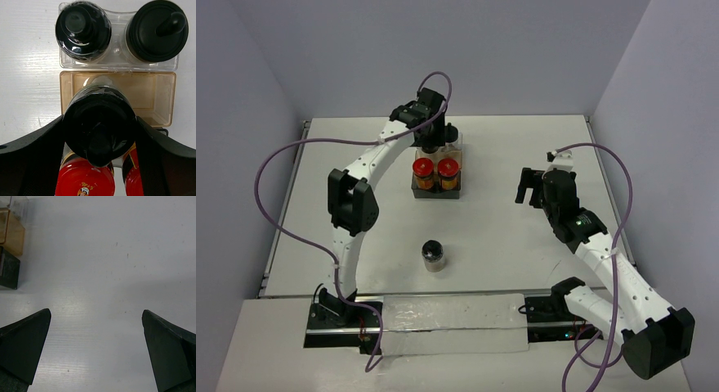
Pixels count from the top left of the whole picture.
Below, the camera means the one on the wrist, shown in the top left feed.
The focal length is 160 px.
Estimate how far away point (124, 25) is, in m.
0.26
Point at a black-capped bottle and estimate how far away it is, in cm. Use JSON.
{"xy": [98, 118], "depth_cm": 11.8}
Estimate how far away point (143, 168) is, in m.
0.11
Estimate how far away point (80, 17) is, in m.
0.13
